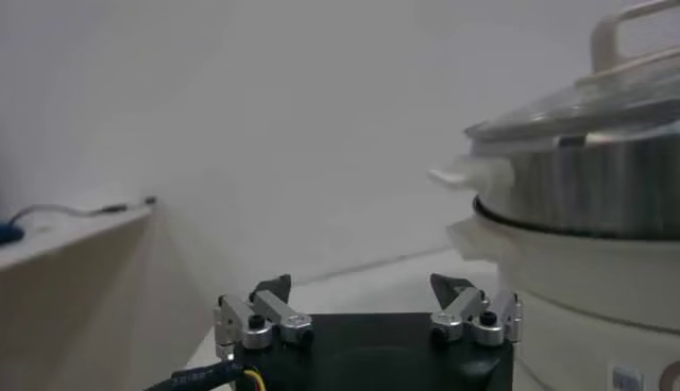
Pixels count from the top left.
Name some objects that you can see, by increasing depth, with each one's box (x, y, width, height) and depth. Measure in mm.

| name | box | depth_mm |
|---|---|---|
| metal steamer pot | [430, 0, 250, 240] | 195 |
| white electric cooker | [430, 0, 250, 391] | 209 |
| black cable | [7, 197, 149, 29] | 585 |

